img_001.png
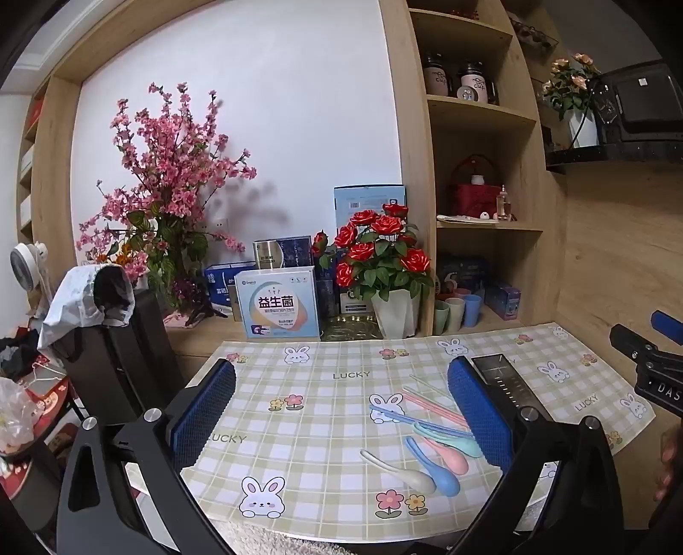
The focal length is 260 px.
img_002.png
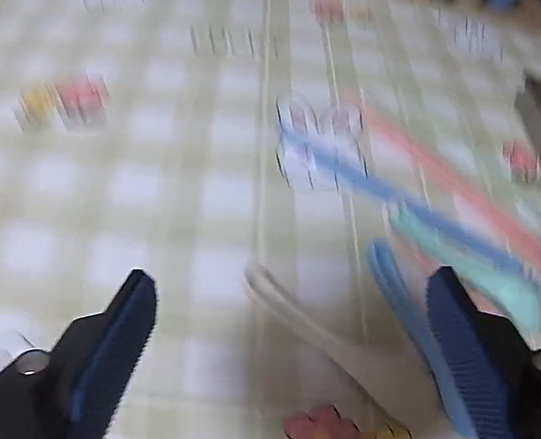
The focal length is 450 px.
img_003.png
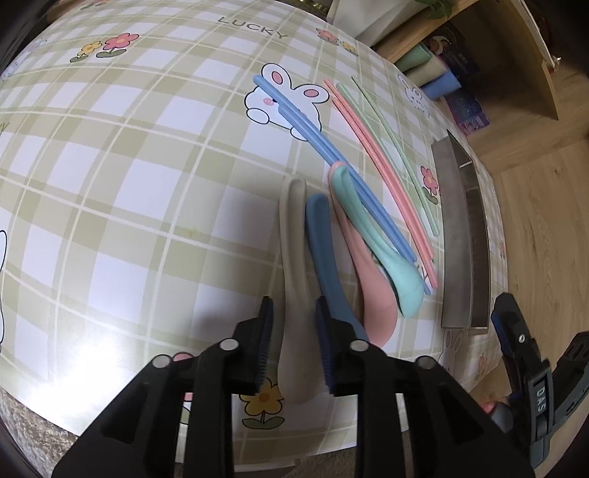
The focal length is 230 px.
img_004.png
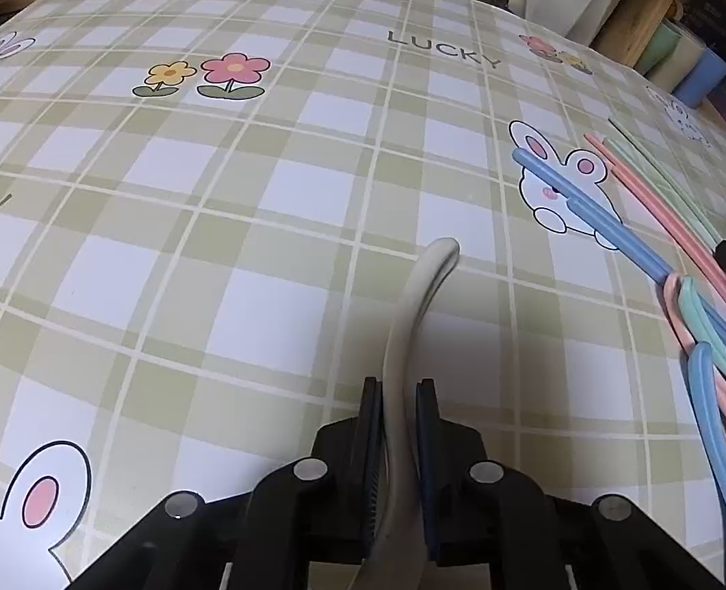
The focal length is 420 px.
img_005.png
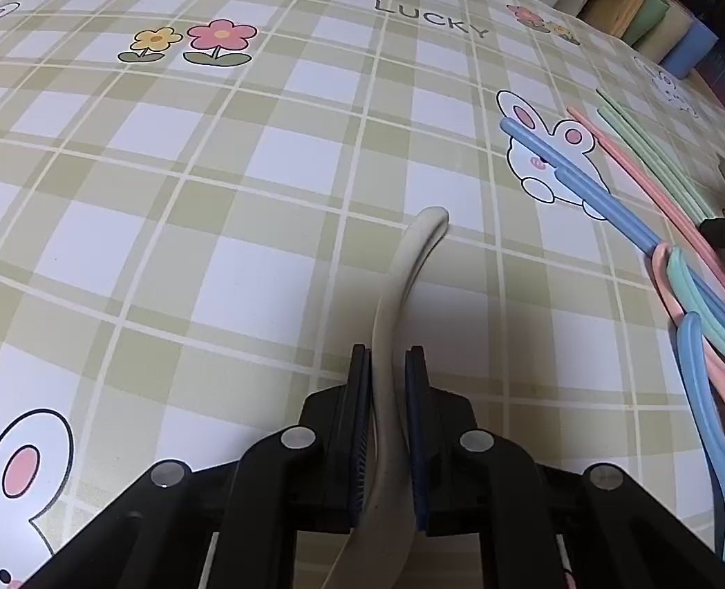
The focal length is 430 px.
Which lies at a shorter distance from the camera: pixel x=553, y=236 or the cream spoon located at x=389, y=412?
cream spoon located at x=389, y=412
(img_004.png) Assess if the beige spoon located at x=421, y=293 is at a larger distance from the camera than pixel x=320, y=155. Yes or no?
No.
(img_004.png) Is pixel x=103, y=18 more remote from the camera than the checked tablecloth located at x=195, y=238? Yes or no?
Yes.
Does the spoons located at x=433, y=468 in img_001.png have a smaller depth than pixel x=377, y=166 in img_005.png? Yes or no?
No.
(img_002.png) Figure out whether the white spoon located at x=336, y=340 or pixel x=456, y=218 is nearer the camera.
white spoon located at x=336, y=340
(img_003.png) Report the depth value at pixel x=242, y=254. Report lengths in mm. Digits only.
131
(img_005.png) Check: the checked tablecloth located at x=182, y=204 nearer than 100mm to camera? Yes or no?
No.
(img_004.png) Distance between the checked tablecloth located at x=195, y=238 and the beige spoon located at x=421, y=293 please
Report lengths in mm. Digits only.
88
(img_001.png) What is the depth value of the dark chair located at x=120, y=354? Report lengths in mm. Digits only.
539
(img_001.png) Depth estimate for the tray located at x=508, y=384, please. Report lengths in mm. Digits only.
505
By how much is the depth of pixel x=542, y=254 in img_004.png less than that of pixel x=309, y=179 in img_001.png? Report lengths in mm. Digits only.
838
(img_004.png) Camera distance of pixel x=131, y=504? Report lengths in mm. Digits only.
100
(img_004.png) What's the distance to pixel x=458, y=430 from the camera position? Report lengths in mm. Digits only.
95
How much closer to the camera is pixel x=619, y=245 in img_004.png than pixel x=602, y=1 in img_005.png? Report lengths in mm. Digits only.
191
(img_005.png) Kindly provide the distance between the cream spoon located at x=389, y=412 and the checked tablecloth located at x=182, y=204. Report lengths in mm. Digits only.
104
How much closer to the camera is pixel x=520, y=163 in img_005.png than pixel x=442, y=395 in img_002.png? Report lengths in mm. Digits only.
45
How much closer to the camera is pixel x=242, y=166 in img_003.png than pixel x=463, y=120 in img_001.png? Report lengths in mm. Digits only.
570
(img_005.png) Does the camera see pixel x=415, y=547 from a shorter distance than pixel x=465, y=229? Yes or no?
Yes.
